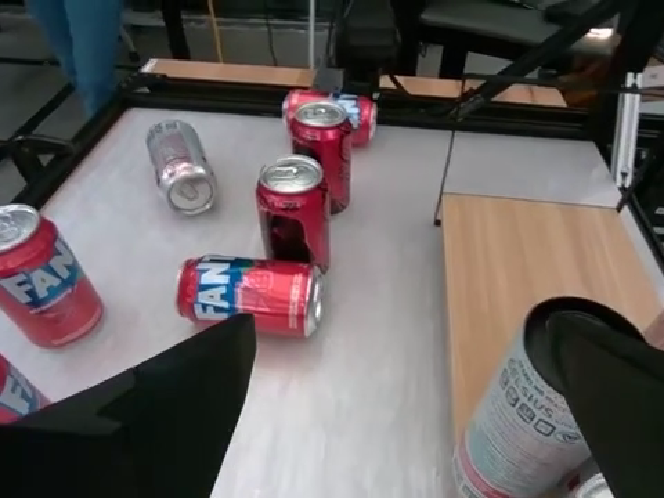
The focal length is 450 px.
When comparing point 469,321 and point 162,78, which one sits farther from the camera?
point 162,78

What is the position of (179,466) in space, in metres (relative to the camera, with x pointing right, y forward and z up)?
(-0.024, 0.073, -0.035)

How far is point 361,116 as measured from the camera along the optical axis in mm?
593

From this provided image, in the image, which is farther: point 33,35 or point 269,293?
point 33,35

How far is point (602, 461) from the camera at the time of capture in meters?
0.083

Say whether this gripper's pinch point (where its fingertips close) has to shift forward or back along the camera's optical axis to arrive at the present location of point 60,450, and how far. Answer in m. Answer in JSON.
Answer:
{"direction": "back", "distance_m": 0.060}

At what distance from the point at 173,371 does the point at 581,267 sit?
1.427 ft

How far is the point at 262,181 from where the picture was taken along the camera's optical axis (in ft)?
1.265

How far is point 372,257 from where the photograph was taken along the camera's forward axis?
488 mm

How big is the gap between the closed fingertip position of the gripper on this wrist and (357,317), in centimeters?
33.0

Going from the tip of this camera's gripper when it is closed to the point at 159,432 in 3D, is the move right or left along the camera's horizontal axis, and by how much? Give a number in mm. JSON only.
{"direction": "left", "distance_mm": 42}

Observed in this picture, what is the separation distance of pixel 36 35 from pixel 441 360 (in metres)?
3.524

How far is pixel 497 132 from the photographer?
666 millimetres

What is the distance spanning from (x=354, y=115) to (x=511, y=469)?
47.0cm

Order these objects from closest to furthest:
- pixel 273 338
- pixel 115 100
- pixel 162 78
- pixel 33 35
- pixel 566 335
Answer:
pixel 566 335
pixel 273 338
pixel 115 100
pixel 162 78
pixel 33 35

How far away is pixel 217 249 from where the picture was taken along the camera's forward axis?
1.635 ft

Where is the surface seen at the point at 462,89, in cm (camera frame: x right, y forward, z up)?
(21.4, 71.8, 26.0)

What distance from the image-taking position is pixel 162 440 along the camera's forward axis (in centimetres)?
6.8

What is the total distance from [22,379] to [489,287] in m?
0.367

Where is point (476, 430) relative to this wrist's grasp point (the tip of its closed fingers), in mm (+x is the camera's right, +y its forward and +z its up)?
(63, 131, -80)

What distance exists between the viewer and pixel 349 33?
579 millimetres

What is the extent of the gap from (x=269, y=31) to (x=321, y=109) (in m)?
2.788

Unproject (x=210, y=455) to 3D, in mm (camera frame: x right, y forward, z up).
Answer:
(-22, 84, -38)

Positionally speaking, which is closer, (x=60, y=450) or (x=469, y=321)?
(x=60, y=450)

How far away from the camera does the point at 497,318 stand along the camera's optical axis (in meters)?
0.381

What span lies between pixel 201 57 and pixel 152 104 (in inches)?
80.52

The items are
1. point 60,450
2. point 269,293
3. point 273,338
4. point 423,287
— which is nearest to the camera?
point 60,450
